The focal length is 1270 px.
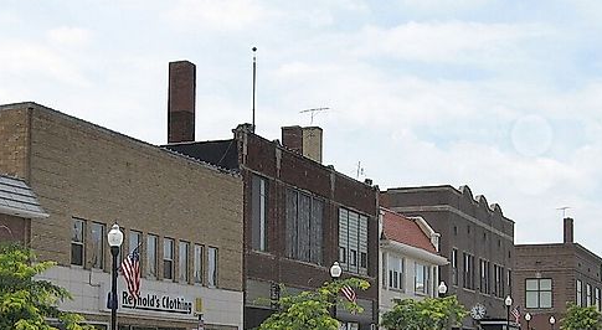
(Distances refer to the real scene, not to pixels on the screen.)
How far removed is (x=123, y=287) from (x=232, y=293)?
8.65 meters

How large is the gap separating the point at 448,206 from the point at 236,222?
3360 centimetres

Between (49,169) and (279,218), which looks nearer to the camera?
(49,169)

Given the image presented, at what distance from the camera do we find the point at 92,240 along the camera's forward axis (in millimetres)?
36197

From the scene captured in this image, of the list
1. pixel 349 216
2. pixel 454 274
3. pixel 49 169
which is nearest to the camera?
pixel 49 169

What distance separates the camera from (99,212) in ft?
119

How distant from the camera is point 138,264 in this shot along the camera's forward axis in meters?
34.8

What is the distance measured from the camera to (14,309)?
2663 centimetres

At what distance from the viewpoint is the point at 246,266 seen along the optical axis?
4666cm

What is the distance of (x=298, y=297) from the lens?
147ft

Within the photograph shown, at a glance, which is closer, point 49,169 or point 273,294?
point 49,169

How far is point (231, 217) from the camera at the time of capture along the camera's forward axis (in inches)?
1786

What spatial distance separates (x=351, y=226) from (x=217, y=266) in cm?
1527

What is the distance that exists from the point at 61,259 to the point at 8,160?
3153mm

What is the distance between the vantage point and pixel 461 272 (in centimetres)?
7876

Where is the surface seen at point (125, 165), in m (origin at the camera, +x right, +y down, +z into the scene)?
(-5.26, 0.02, 37.93)

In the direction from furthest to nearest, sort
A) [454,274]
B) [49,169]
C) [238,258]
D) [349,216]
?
1. [454,274]
2. [349,216]
3. [238,258]
4. [49,169]

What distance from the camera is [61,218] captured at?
34459 millimetres

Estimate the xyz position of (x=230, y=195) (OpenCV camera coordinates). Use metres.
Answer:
(-2.53, 1.09, 45.29)

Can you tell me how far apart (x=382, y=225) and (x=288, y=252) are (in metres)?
14.9

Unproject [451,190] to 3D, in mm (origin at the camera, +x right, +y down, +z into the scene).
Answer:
(9139, 1560, 77907)

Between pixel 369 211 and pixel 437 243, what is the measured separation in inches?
648

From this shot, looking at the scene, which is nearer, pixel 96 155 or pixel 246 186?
pixel 96 155
